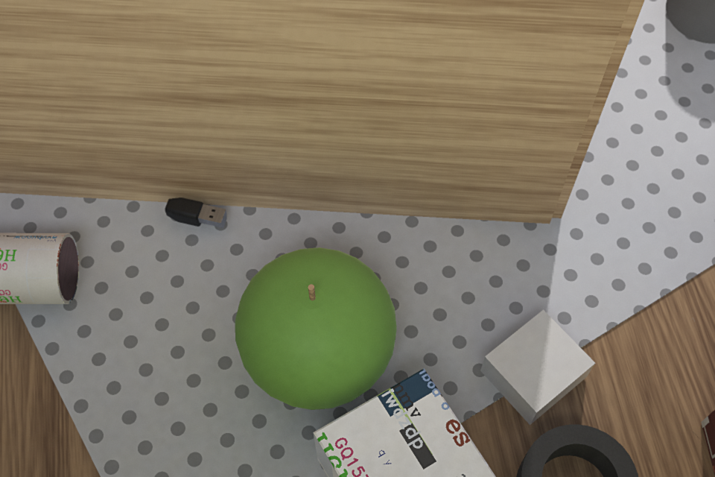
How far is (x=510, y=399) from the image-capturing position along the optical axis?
0.426m

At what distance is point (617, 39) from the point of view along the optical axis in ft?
1.154

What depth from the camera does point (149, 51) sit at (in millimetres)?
371

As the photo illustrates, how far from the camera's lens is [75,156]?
0.445 metres

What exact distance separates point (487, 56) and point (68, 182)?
223 millimetres

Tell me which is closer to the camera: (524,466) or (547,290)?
(524,466)

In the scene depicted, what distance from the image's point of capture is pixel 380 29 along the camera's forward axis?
13.79 inches

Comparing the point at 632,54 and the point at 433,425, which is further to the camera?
the point at 632,54

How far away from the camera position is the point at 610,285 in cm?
45.6

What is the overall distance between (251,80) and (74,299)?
0.149 meters

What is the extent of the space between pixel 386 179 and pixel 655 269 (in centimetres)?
13.8

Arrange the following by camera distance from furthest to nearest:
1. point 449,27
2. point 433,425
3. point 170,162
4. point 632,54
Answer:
point 632,54 → point 170,162 → point 433,425 → point 449,27

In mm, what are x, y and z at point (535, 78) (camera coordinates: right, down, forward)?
(69, -62, 370)

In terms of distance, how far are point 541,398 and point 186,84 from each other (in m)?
0.200

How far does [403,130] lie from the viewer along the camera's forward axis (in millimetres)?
408

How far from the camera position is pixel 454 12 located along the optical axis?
0.339 meters

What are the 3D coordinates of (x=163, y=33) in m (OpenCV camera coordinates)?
(-0.074, -0.078, 0.361)

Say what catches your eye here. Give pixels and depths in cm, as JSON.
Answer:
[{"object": "block", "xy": [536, 367], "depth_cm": 41.7}]
